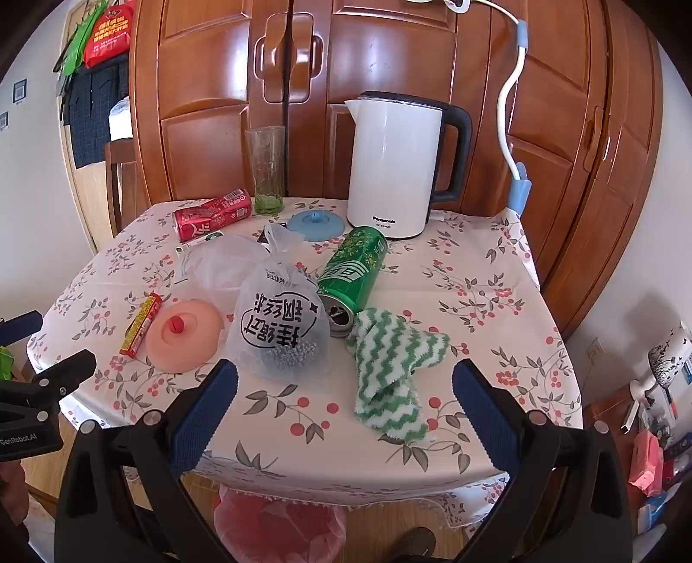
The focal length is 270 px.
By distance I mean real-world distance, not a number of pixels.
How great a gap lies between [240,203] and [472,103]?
1.618ft

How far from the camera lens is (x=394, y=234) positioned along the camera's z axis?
1.353 feet

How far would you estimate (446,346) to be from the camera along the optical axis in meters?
0.212

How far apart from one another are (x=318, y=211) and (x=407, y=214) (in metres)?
0.158

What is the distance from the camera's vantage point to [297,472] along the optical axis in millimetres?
168

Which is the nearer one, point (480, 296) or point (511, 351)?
point (511, 351)

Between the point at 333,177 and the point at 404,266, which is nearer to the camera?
the point at 404,266

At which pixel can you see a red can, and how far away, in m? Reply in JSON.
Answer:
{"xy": [213, 213], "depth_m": 0.401}

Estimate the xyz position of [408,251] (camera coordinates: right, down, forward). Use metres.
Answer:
(0.102, -0.057, 0.402)

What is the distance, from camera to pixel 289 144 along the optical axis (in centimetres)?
47.3

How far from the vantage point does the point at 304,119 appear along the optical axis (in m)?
0.439

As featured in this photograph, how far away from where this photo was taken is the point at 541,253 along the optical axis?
0.616m

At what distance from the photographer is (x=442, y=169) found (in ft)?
1.590

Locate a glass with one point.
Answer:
(265,168)

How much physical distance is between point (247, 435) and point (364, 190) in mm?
366

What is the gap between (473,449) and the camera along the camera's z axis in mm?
179

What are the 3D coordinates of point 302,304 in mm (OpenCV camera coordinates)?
(-32, 13, 210)

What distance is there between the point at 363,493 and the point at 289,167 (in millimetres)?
553

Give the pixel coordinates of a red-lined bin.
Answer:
[276,524]

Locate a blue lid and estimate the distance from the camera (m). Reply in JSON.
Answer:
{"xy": [315, 224], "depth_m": 0.427}

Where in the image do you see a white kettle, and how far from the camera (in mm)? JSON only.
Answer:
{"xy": [393, 164], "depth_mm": 361}

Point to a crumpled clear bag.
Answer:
(220, 264)

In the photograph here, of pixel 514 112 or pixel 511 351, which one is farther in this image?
pixel 514 112
